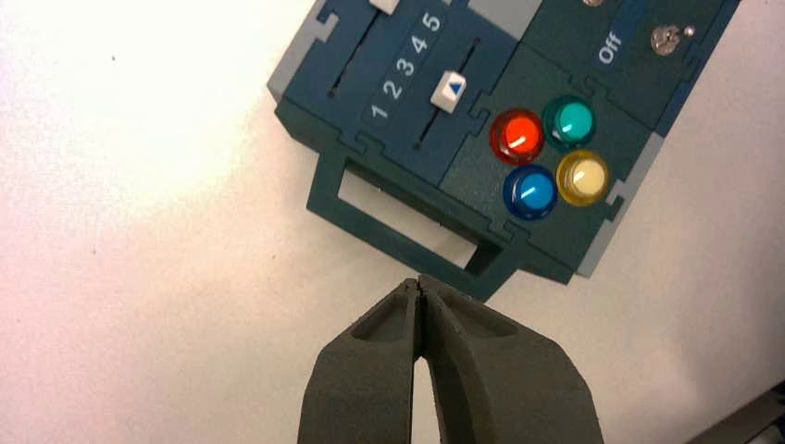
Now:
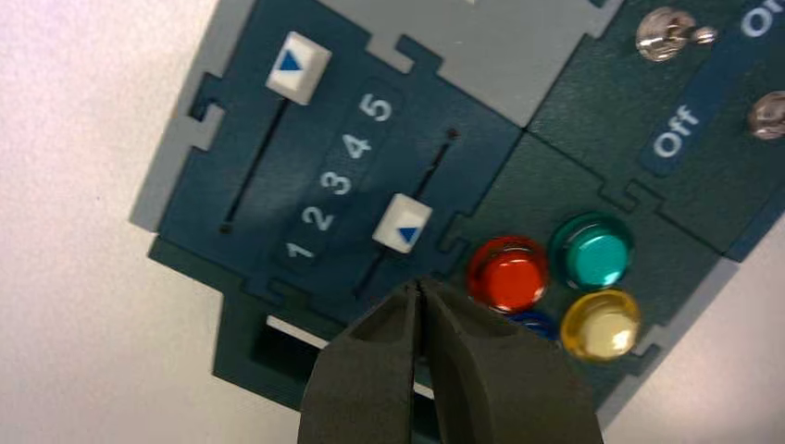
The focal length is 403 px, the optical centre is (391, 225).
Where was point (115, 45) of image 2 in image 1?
[30, 204]
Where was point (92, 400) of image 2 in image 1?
out of view
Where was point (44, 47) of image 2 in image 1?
out of view
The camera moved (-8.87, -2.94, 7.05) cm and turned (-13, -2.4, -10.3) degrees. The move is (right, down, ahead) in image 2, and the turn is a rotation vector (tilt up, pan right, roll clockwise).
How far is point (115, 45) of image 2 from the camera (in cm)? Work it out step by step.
Match in image 1: (30, 204)
Lens distortion: small
Corrected for the turn = (30, 204) rotated by (13, 2.4, 10.3) degrees = (58, 47)
Parallax in x = 58 - 115 = -57 px
Pixels from centre = 58 - 391 = -333 px
Depth = (focal length * move right - pixels from centre * move ahead) / parallax = (403 * (-8.87) - (-333) * 7.05) / (-57) = (-3574.61 - (-2347.65)) / (-57) = -1226.96 / (-57) = 21.5 cm
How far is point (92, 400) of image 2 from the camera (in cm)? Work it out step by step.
Match in image 1: out of view, so can't triangulate
Estimated depth ~ 26.4 cm
